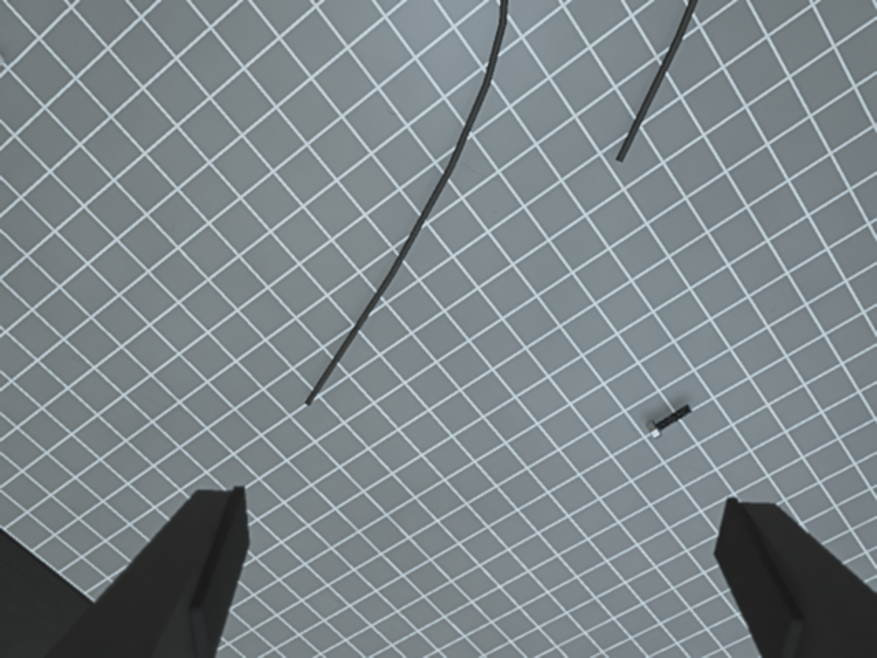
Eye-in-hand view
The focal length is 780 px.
In the gripper's frame of reference, is the surface at (502, 527) up or down from the jaws' axis, and how much? Down 20.6 centimetres
How far above or below the gripper's pointing line does the surface at (384, 558) sit in the in-hand camera? Down 22.9 centimetres
how much to nudge the hand left or right for the bolt at (668, 421) Right 10.8 centimetres
How far do the fingertips need to slide left or right to match up with the surface at (502, 527)? Right 2.9 centimetres
